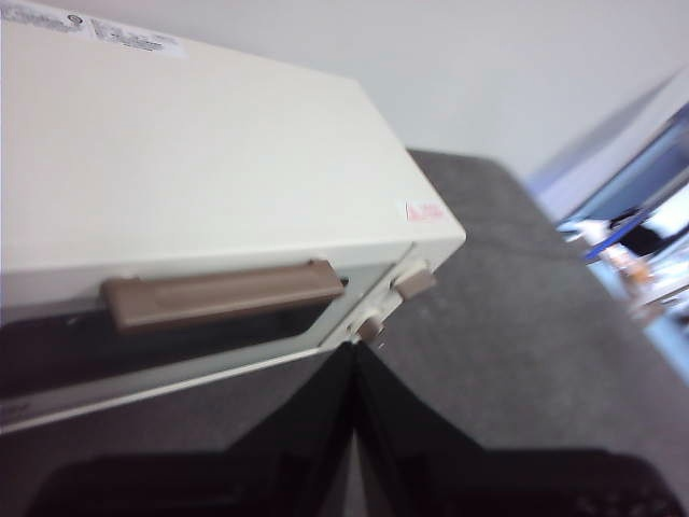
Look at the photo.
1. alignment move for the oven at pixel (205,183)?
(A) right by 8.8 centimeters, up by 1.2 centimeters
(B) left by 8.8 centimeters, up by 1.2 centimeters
(B)
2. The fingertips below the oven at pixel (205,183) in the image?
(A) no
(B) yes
(B)
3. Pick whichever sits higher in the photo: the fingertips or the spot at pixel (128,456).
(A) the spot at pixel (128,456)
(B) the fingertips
(B)
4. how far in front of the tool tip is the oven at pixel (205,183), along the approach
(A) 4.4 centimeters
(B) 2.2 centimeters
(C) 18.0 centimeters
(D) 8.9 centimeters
(C)
